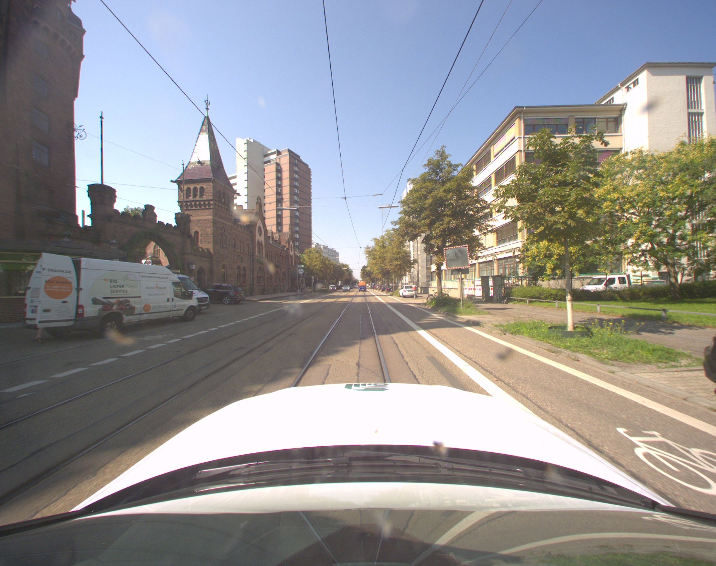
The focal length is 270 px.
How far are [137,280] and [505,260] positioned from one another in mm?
36701

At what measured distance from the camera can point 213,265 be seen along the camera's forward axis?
87.2 feet

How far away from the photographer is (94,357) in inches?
248

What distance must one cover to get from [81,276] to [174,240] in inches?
635

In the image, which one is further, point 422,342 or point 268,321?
point 268,321

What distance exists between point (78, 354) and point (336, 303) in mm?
16076

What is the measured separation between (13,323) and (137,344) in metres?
6.94

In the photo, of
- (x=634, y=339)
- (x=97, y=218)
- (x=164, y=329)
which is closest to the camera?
(x=634, y=339)

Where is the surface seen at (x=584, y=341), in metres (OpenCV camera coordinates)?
(5.20, 1.40, 6.29)

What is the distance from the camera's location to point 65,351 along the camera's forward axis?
7.11m

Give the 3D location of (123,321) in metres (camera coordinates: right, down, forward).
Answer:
(-8.47, 1.41, 9.46)

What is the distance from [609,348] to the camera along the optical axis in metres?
5.77

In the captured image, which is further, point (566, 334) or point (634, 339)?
point (566, 334)

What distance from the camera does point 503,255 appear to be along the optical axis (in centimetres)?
3470

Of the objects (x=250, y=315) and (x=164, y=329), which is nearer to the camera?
(x=164, y=329)

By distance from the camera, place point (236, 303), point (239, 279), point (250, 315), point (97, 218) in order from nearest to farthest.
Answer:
point (250, 315) < point (97, 218) < point (236, 303) < point (239, 279)

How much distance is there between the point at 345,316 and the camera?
1307cm

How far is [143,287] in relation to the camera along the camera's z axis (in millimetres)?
10268

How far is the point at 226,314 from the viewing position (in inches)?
624

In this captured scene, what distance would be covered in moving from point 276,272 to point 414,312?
122 ft

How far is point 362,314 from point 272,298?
2103cm

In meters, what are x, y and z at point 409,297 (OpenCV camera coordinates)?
(5.66, 1.87, 32.36)

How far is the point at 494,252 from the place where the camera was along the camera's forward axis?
37.0m
